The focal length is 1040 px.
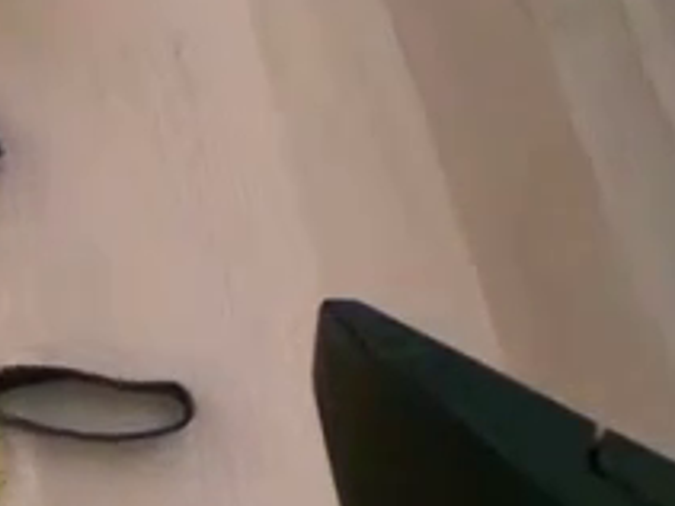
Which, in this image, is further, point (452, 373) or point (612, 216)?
point (612, 216)

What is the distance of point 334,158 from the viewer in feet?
1.123

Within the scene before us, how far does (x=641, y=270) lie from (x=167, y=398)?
0.153m

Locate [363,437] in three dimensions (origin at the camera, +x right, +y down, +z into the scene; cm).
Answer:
(0.2, 1.6, 10.0)

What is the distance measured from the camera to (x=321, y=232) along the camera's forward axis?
0.332m

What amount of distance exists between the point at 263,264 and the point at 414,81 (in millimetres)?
84

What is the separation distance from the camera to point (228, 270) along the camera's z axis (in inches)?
12.58

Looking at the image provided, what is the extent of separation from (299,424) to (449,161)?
100 millimetres

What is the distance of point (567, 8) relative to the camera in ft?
1.261

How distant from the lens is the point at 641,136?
14.70 inches

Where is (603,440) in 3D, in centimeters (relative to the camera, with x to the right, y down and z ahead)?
(1.8, 1.3, 8.3)

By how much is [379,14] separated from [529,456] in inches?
11.89

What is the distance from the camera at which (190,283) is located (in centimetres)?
31.5

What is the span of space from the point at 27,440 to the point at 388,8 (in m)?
0.189

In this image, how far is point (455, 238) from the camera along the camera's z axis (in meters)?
0.343

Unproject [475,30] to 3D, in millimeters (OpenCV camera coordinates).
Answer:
(44, -76, 372)

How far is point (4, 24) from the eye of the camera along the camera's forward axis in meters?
0.328

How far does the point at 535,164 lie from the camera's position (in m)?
0.360

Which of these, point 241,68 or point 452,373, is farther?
point 241,68

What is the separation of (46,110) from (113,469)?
114 mm
